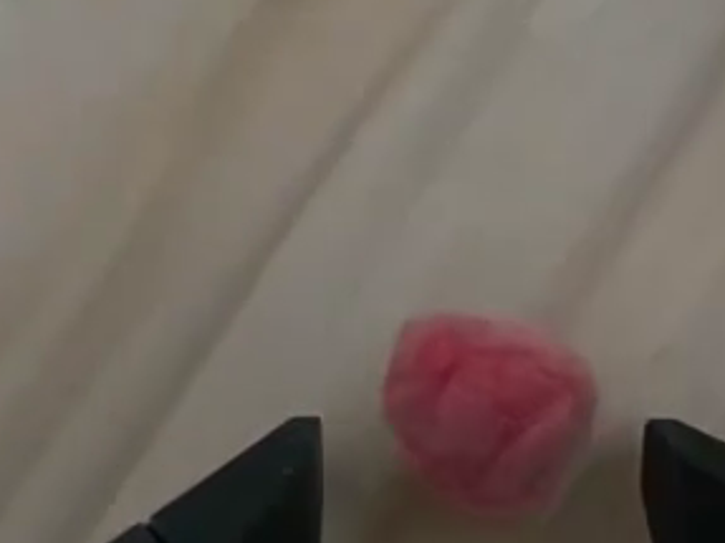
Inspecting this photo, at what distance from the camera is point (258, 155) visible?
0.402 feet

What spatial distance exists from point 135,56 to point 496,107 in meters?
0.06

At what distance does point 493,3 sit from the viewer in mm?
127

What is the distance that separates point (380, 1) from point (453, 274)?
1.77 inches

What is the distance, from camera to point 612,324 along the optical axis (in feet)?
0.37

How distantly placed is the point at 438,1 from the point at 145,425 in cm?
7.7

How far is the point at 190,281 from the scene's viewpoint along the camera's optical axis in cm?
11.8

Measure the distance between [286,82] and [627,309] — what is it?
2.37 inches

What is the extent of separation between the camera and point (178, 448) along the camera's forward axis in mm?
111

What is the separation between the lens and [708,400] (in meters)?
0.11

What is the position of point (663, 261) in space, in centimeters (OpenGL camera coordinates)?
(4.3, 0.1, -11.5)

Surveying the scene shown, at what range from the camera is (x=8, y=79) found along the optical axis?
128mm

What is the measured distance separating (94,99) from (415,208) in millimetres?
51

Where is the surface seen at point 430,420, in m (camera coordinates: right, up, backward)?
(0.009, -0.020, -0.108)

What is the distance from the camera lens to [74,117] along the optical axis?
0.413ft

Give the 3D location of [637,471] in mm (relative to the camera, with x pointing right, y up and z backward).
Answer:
(37, -27, -107)

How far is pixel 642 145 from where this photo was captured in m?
0.12

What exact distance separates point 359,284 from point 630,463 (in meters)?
0.04
